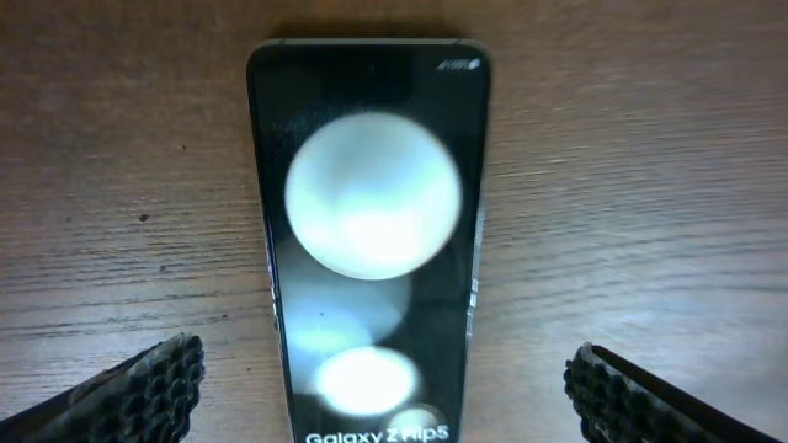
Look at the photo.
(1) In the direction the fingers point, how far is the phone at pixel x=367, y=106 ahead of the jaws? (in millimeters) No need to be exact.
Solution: ~55 millimeters
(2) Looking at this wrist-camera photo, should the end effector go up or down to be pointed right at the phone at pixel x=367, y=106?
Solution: up
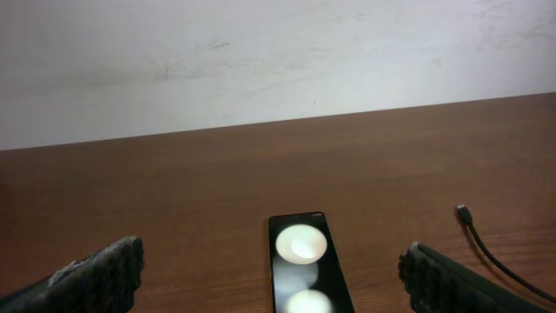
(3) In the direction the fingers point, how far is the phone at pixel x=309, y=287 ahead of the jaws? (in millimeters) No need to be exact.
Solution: ~118 millimeters
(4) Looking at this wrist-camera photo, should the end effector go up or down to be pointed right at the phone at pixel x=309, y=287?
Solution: down
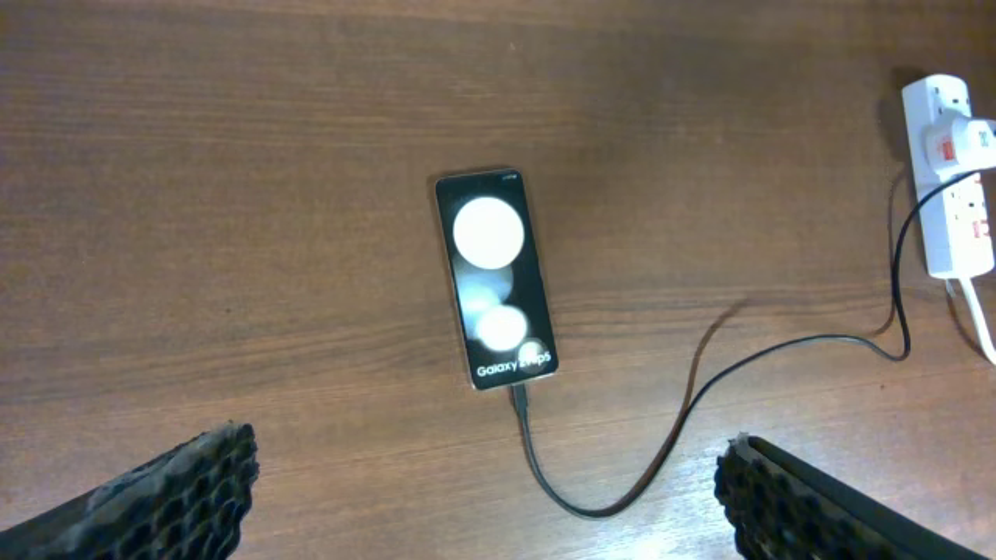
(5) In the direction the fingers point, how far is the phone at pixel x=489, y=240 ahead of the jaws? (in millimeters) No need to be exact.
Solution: ~299 millimeters
